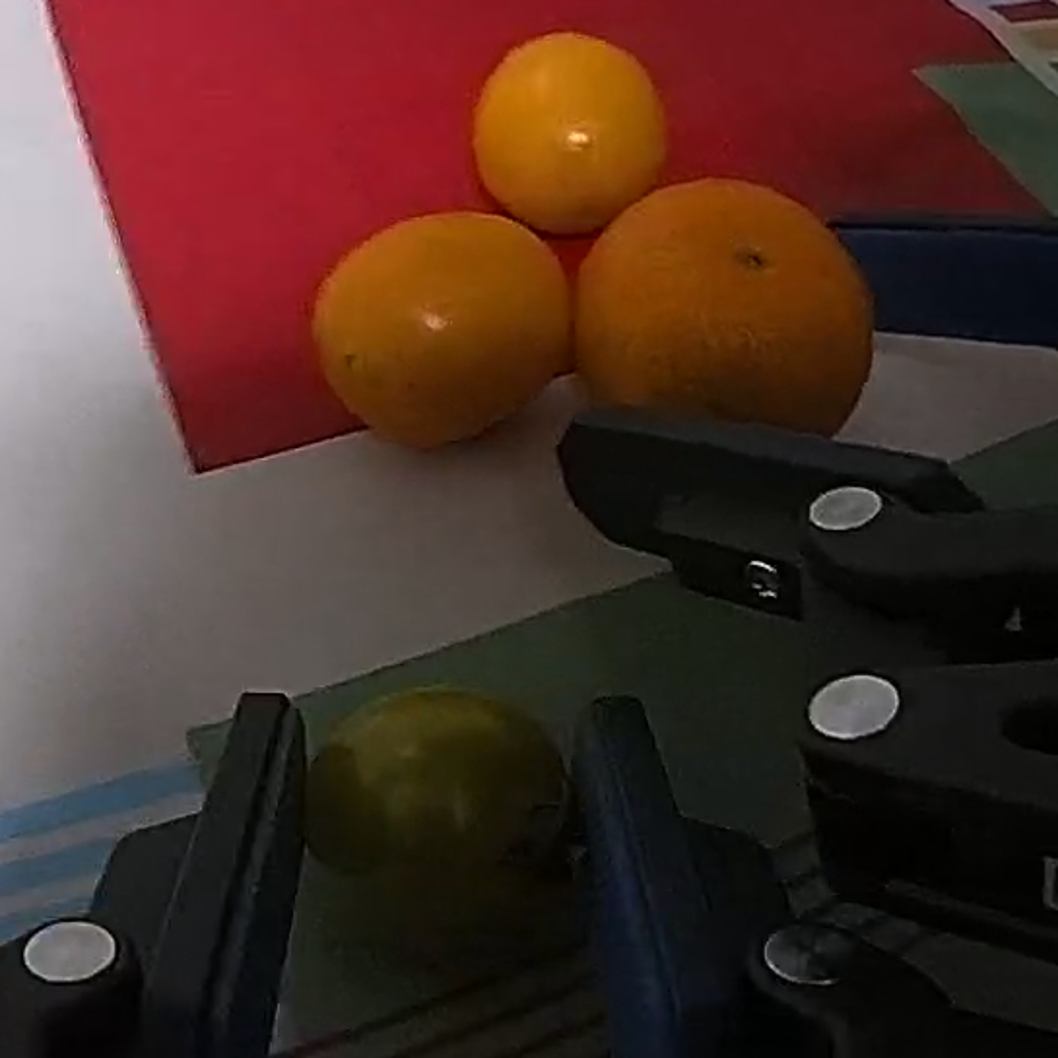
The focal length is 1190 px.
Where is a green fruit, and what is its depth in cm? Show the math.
Pixel: (433, 787)
Endpoints: (431, 896), (442, 687)
Size in pixels = sqrt((442 - 431)^2 + (896 - 687)^2) = 209 px
Physical size: about 2.2 cm
Depth = focal length * physical size / size in pixels = 1190 * 2.2 / 209 = 12.5 cm
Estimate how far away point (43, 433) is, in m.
0.168
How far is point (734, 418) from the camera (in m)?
0.151
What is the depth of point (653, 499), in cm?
13.7
